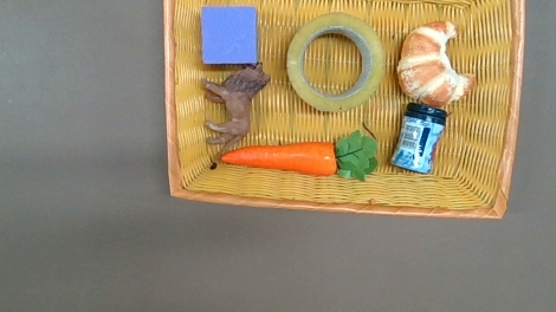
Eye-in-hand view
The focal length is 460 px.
Input: Scanning the photo from the right edge inward, does the croissant show up earlier than the tape?
Output: Yes.
Input: If x-coordinates increased from the right edge toward the left edge, would the croissant have a higher x-coordinate than the tape?
Output: No.
